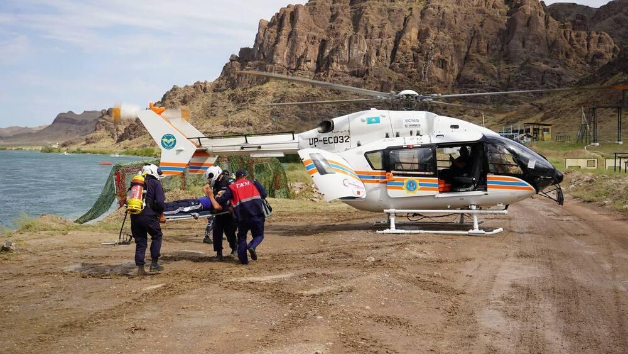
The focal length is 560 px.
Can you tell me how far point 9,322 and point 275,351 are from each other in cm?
345

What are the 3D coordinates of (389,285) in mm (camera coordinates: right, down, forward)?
(1043, 1497, 7715)

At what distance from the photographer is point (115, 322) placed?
643 centimetres

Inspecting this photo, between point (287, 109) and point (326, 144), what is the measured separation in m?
3.45

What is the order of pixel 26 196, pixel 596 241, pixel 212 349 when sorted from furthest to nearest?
pixel 26 196 > pixel 596 241 > pixel 212 349

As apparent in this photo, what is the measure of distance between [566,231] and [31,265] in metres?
11.8

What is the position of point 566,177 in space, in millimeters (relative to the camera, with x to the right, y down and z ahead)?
(12776, 32, 28297)

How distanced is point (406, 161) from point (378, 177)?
0.76m

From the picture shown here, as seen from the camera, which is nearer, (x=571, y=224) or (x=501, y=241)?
(x=501, y=241)

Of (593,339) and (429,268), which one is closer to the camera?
(593,339)

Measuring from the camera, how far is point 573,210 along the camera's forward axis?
18.0 m

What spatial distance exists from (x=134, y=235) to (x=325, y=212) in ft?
35.6

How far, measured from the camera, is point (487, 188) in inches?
514

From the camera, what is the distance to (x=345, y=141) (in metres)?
13.9

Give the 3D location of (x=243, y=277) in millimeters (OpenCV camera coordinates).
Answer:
(-1104, 1570, 8750)

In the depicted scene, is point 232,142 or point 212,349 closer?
point 212,349

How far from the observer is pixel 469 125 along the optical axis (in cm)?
1344

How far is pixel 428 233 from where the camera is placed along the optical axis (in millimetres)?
13047

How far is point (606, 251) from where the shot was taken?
10.8 metres

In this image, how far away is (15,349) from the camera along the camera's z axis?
18.4 feet

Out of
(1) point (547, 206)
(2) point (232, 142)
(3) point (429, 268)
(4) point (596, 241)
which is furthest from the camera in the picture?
(1) point (547, 206)

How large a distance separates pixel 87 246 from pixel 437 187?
7957 mm

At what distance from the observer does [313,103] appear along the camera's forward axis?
41.9 ft
